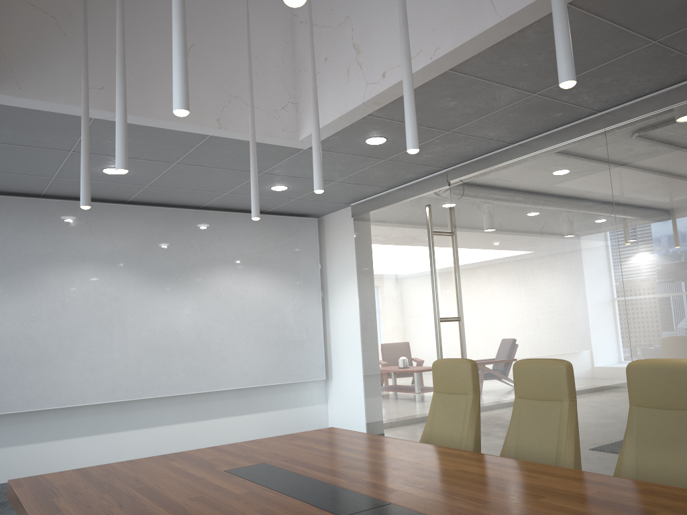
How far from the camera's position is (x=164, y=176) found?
6.68 meters

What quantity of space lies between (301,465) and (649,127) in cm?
403

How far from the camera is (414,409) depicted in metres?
7.47

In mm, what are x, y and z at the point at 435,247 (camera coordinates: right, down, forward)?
(1113, -126, 7234)

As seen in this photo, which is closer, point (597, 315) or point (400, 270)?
point (597, 315)

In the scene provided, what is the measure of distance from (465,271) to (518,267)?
750 millimetres

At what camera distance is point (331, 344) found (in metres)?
9.14

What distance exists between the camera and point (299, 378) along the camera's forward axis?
8720 mm

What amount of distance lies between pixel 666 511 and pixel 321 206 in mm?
6862

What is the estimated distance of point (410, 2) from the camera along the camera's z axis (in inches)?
172

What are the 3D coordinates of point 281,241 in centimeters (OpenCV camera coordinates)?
(-92, -23, 886)

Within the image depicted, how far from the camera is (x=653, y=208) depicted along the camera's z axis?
5.04 metres

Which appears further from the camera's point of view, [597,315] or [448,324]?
[448,324]

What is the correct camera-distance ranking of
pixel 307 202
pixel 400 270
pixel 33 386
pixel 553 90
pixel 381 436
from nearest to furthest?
pixel 381 436
pixel 553 90
pixel 33 386
pixel 400 270
pixel 307 202

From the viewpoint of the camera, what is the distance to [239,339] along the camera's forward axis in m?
8.27

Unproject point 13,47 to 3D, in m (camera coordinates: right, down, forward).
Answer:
(-2.43, -1.54, 4.38)

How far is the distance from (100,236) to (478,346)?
4772 millimetres

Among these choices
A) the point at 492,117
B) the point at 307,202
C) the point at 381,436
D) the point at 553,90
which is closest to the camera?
the point at 381,436

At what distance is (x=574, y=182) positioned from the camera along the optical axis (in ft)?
18.6

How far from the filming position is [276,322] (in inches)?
340

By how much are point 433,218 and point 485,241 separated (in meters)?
0.89

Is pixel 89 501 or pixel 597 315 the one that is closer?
pixel 89 501

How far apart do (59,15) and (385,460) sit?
4069 mm
